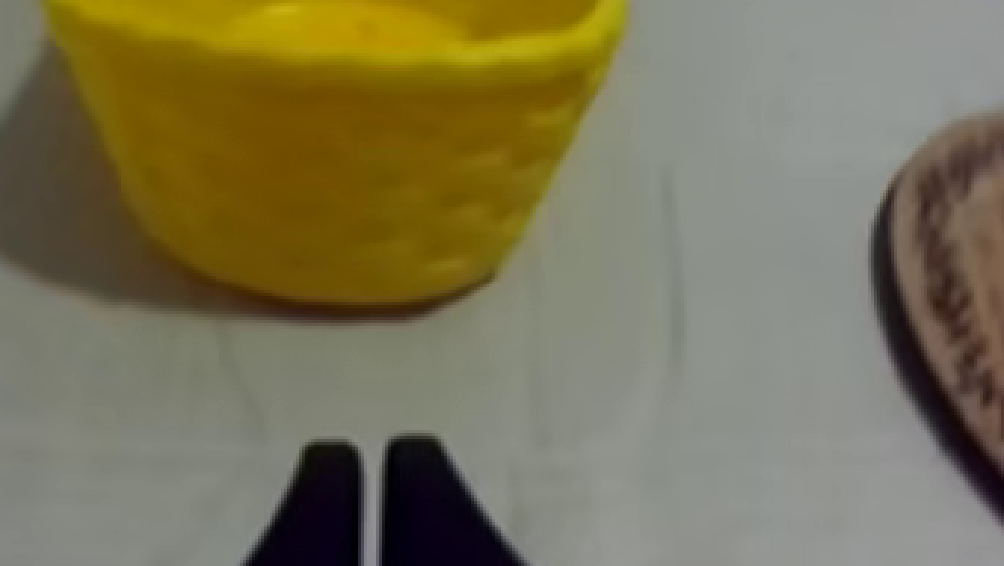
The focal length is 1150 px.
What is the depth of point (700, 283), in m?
0.427
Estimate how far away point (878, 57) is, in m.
0.571
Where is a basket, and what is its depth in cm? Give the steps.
Position in the image: (342, 173)
Opposite edges: (54, 42), (620, 42)
Size in pixels = 620 - 54 = 566 px
Physical size ≈ 17.5 cm
Distance = focal length · physical size / size in pixels = 1150 · 17.5 / 566 = 35.6 cm
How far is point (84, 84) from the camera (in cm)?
36.1
